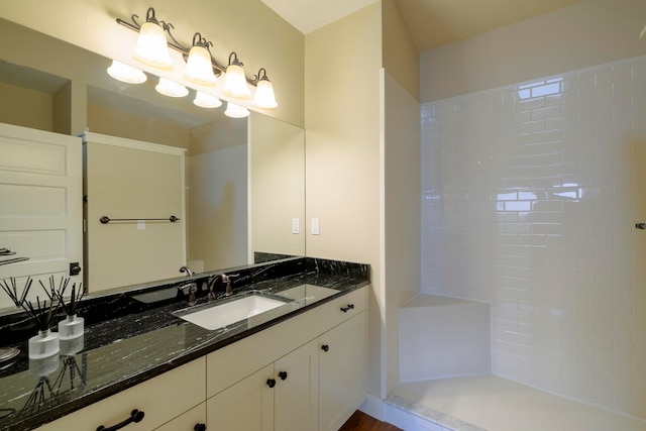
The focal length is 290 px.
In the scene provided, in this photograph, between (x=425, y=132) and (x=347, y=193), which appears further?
(x=425, y=132)

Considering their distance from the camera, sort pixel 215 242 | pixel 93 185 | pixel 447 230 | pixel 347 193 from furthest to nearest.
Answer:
pixel 447 230, pixel 347 193, pixel 215 242, pixel 93 185

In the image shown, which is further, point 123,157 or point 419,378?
point 419,378

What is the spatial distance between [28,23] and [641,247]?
3144 mm

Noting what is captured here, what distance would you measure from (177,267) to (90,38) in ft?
3.40

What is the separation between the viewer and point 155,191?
1416mm

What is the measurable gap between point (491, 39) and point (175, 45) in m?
2.20

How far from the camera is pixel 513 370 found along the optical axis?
2115 mm

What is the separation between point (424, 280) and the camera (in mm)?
2484

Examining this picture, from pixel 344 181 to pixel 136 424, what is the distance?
1.60 m

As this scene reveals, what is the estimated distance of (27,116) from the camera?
1.02 metres

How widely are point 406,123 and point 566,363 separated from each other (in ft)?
6.45

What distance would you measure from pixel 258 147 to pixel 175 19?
811mm

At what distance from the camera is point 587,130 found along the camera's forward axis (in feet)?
6.15

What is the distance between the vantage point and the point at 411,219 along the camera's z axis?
7.48 feet

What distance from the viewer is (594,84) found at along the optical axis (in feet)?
6.09

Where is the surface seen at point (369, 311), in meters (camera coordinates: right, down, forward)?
(0.31, 0.63, 1.91)

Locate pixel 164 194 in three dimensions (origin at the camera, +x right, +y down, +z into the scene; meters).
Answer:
(-0.79, -0.11, 1.45)

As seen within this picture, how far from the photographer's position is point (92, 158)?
3.91 ft

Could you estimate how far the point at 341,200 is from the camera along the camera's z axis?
2.03 meters

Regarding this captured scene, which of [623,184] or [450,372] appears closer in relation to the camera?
[623,184]

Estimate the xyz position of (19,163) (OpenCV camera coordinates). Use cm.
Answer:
(-104, -18, 100)

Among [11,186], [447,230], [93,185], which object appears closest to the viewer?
[11,186]
